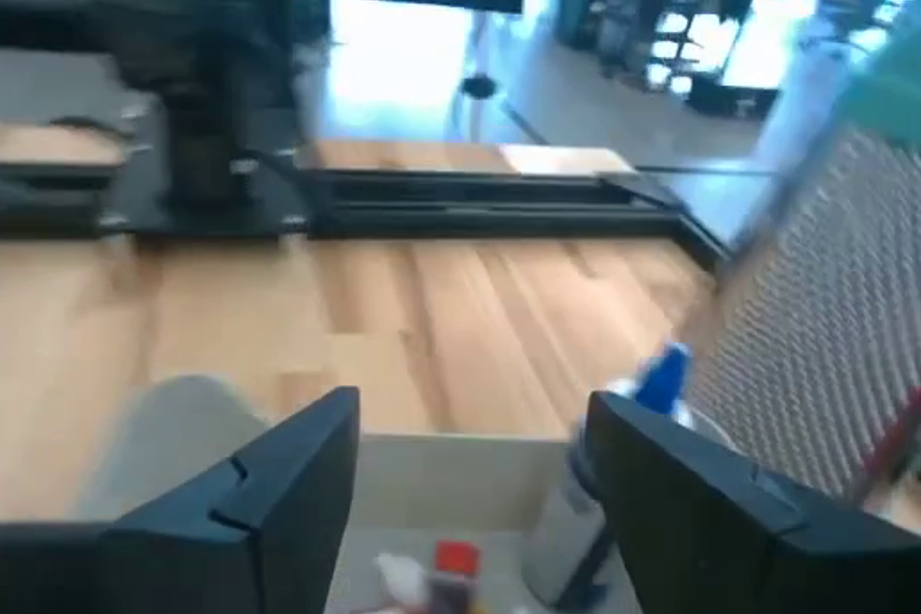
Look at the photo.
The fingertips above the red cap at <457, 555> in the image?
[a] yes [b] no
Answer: a
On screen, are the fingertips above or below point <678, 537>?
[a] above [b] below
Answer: a
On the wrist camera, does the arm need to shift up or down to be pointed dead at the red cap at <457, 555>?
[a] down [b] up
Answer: a
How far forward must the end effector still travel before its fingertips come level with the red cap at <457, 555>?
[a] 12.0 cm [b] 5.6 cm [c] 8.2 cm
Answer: b
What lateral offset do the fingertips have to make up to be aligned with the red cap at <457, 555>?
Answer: 0.2 cm left.
